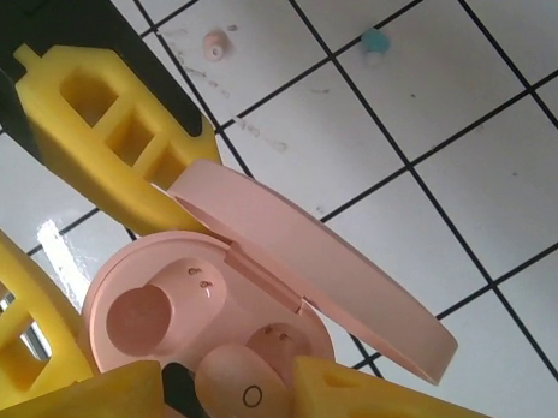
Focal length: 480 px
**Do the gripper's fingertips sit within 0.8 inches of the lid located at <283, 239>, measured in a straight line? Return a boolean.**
false

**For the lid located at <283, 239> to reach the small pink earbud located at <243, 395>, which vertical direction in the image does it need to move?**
down

